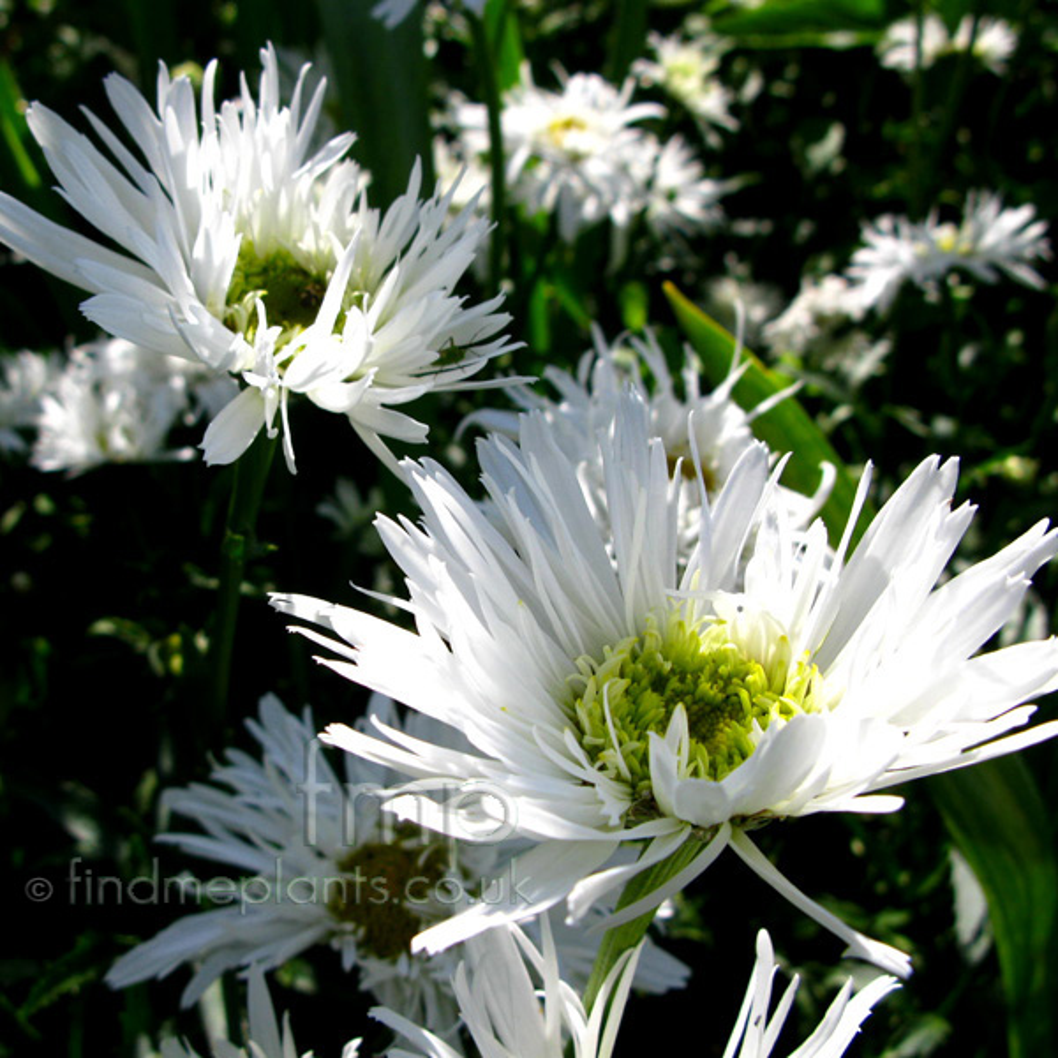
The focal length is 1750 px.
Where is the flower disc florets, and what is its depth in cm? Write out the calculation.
Pixel: (690, 686)
Edges: (572, 715), (819, 679)
Apparent size = sqrt((819 - 572)^2 + (715 - 679)^2) = 250 px
True size ≈ 3.0 cm
Depth = focal length * true size / apparent size = 1750 * 3.0 / 250 = 21.0 cm
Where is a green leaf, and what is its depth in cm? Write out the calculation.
Pixel: (774, 420)
Edges: (667, 284), (863, 529)
Apparent size = sqrt((863 - 667)^2 + (529 - 284)^2) = 314 px
True size ≈ 4.7 cm
Depth = focal length * true size / apparent size = 1750 * 4.7 / 314 = 26.2 cm
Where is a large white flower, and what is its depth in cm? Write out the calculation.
Pixel: (335, 875)
Edges: (161, 838), (685, 970)
Apparent size = sqrt((685 - 161)^2 + (970 - 838)^2) = 540 px
True size ≈ 7.8 cm
Depth = focal length * true size / apparent size = 1750 * 7.8 / 540 = 25.3 cm
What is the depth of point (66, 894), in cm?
28.2
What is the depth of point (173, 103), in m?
0.212
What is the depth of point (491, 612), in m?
0.195
